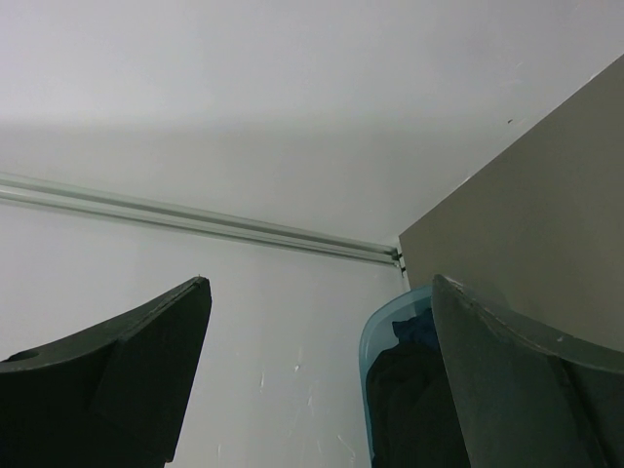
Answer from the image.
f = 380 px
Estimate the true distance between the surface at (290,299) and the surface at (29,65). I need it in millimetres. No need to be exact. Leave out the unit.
449

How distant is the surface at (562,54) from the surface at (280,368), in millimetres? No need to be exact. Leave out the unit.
537

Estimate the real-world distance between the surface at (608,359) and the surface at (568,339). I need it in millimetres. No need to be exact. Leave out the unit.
17

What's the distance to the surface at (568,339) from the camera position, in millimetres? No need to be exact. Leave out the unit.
84

